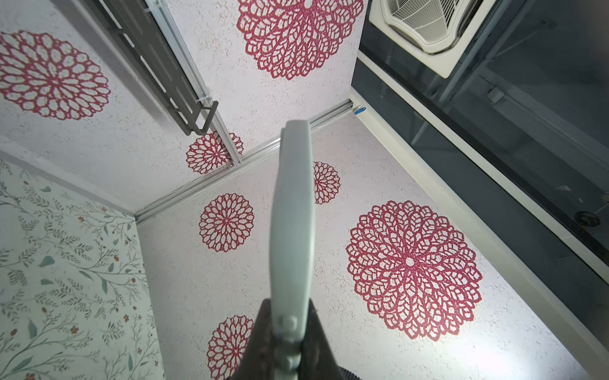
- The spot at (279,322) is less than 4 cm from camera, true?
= no
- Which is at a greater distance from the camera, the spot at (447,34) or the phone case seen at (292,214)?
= spot at (447,34)
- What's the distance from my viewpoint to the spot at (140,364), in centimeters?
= 50.2
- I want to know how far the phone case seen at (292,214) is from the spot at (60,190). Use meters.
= 0.715
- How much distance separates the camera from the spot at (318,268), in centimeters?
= 68.4
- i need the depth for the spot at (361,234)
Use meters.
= 0.710
